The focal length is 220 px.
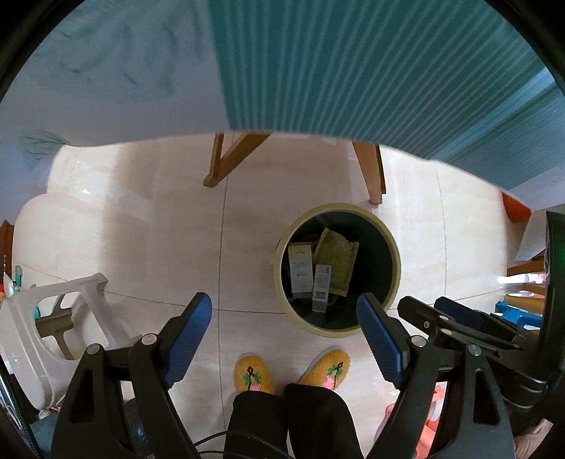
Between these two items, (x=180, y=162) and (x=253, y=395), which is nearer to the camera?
(x=253, y=395)

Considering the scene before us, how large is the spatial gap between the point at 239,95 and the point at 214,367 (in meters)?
0.67

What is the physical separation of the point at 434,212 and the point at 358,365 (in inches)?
22.96

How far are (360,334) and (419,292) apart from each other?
0.806 feet

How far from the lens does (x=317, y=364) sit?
0.54 m

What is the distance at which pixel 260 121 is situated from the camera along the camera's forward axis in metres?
0.09

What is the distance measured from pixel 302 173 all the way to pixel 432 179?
503mm

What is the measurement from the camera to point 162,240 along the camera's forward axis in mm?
581

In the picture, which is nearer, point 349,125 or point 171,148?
point 349,125

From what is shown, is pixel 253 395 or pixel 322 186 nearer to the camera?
pixel 253 395

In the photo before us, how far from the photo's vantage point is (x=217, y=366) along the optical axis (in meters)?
0.55

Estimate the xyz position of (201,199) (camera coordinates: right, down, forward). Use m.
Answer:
(-0.233, -0.116, 0.600)

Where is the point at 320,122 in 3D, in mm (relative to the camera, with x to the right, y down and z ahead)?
(17, -51, 85)

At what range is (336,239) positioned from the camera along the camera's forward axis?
1.597ft

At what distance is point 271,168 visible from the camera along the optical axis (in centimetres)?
62.0

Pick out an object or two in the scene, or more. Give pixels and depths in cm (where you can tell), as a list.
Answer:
- white carton [300,267]: 47.6 cm
- teal cloth [353,71]: 5.2 cm
- small grey box [321,288]: 47.1 cm
- white plastic stool [71,318]
- green pouch [335,260]: 49.6 cm

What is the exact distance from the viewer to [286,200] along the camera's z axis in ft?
2.01

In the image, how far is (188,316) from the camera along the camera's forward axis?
89 mm
